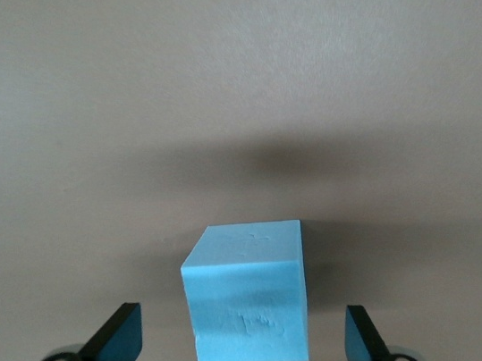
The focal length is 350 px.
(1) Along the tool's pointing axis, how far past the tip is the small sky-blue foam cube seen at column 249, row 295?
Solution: approximately 0.8 centimetres
